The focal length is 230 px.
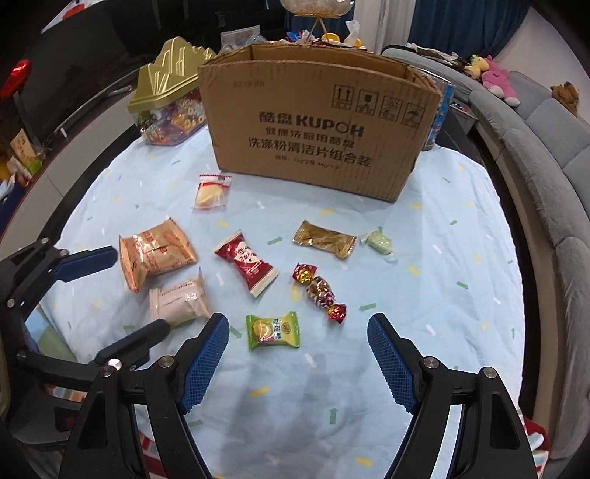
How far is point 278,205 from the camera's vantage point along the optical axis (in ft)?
0.829

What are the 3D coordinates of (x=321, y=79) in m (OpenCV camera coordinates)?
(0.020, -0.148, 0.150)

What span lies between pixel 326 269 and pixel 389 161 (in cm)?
13.0

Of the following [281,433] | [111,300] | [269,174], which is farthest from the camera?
[269,174]

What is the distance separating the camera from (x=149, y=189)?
270mm

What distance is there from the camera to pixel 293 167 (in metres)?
0.250

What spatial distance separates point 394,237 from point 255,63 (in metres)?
0.225

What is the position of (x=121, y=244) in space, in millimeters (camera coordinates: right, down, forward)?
(-181, -10, 181)

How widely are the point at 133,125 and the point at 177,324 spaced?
4.579 feet

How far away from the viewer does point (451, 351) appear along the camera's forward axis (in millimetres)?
170

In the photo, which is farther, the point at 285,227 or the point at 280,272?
the point at 285,227

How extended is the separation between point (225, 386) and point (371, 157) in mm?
254

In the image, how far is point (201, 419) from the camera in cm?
14.0

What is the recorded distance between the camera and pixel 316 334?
18.4cm

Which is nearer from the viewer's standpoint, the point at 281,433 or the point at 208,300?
the point at 281,433

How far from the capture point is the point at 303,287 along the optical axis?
20.5 centimetres

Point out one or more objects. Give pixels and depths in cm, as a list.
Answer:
- cardboard box [317,125]: 19.4 cm
- green candy [273,331]: 17.1 cm

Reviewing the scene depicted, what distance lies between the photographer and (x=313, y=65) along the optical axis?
13.9 cm
